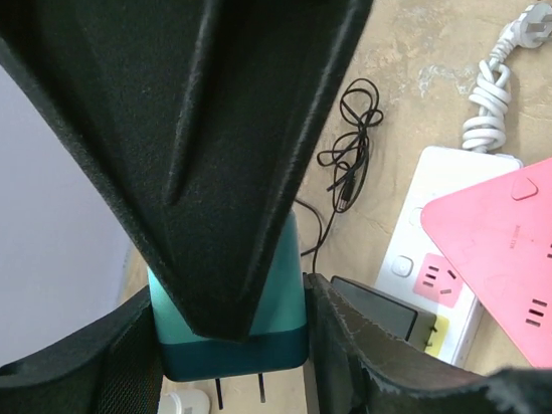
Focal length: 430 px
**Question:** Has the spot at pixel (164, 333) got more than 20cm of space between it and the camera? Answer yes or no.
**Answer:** no

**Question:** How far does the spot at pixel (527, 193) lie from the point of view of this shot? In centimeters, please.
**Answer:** around 27.9cm

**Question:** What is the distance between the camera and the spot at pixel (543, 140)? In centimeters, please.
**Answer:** around 33.7cm

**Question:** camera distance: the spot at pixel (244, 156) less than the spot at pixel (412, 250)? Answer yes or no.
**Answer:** yes

